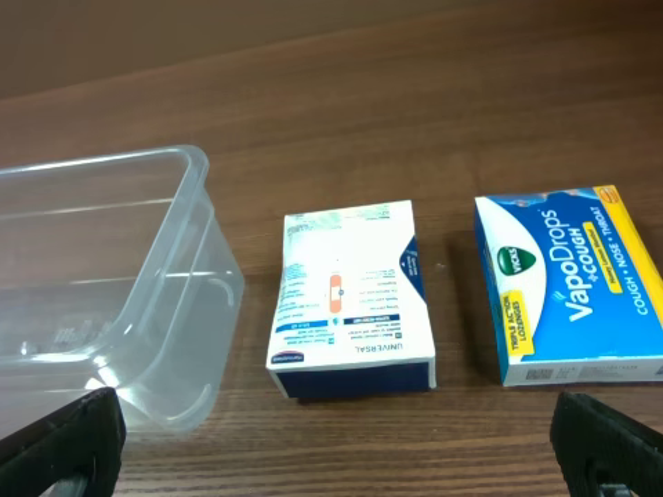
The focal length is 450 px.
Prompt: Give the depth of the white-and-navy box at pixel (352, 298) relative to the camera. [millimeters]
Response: 227 millimeters

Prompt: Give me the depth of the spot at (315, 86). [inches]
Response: 19 inches

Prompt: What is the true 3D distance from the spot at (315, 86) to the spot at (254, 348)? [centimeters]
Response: 31 centimeters

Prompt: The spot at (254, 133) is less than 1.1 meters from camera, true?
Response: Yes

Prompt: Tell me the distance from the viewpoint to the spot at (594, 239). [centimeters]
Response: 23 centimeters

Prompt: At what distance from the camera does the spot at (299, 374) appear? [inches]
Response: 8 inches

